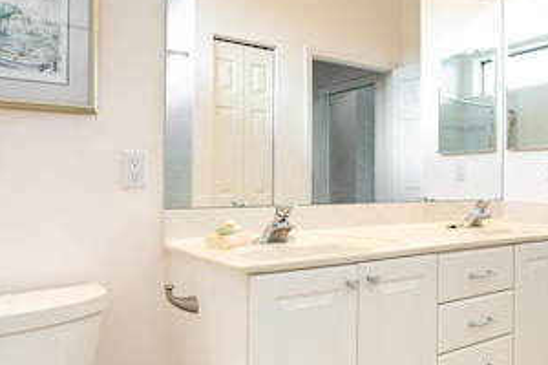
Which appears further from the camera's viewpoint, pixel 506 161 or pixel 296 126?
pixel 506 161

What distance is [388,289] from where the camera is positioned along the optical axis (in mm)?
1284

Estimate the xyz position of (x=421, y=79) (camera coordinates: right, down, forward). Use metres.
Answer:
(0.68, -0.47, 2.11)

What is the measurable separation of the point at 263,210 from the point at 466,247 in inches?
27.3

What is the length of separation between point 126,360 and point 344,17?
1426mm

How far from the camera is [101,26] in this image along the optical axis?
151 cm

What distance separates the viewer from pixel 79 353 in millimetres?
1308

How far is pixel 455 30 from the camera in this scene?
218 cm

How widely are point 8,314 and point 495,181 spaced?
1963 millimetres

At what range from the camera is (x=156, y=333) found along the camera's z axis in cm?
158

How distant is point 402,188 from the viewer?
205cm

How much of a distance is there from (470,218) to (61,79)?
151cm

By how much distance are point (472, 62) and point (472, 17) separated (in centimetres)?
23

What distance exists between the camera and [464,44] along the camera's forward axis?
7.22 feet

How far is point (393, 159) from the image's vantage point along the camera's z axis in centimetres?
202

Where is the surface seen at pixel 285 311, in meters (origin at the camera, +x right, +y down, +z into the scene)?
(0.04, 0.30, 1.16)

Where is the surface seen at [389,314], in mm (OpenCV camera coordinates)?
(321, 361, 1287)

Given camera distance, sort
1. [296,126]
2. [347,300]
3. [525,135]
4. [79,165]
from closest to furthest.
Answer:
[347,300]
[79,165]
[296,126]
[525,135]

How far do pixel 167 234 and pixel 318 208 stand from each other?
0.55 meters

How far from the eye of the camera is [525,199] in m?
2.11

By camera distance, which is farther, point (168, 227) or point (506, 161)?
point (506, 161)

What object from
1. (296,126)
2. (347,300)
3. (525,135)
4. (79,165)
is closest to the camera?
(347,300)

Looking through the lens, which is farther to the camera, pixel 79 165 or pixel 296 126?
pixel 296 126
